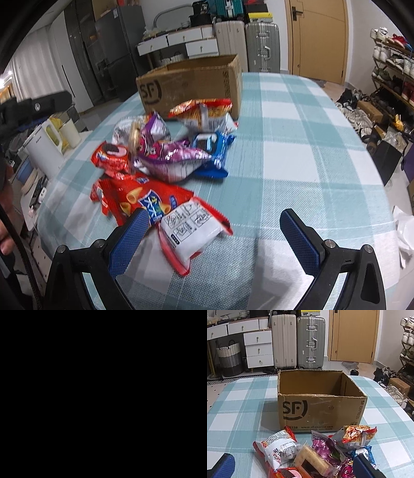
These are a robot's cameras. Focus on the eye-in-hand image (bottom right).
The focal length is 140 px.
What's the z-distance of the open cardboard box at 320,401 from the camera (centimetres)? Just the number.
35.6
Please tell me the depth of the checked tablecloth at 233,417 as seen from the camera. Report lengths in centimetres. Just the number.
44.5
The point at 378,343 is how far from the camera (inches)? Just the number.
127.8
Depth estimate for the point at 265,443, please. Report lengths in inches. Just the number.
11.4
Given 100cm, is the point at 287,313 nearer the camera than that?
No.
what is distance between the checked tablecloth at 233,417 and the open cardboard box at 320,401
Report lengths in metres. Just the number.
0.317
